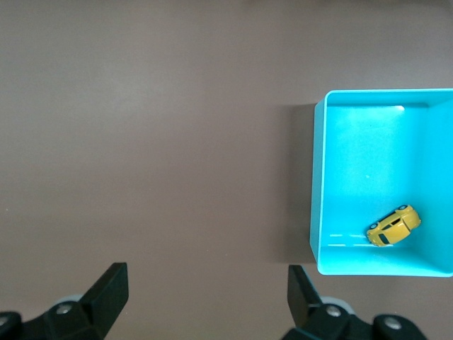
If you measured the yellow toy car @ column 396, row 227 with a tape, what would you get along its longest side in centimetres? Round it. 10 cm
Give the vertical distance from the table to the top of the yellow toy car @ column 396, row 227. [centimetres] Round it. 4 cm
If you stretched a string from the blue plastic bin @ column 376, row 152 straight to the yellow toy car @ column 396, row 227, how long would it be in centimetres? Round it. 15 cm
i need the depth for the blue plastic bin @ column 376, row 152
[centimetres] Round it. 55 cm
